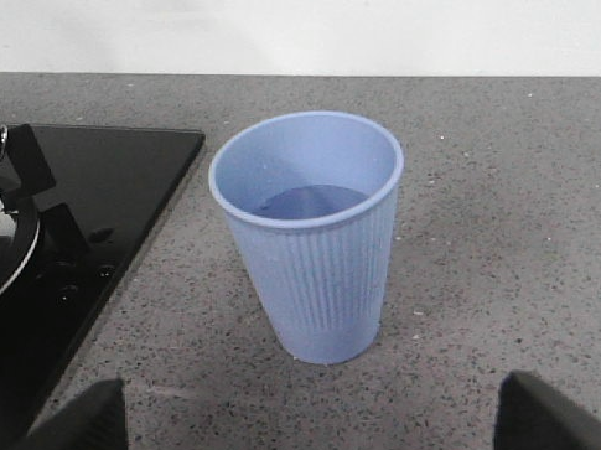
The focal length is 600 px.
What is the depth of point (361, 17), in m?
0.499
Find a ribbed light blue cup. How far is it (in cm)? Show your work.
Position in the image: (304, 184)
Opposite edges: (280, 341), (315, 112)
Apparent span = √((315 - 280)² + (341 - 112)²) = 232 px
Physical span ≈ 11.4 cm
Depth = focal length × physical span / apparent span = 600 × 11.4 / 232 = 29.5 cm
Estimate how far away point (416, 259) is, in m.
0.361
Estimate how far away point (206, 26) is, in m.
0.533
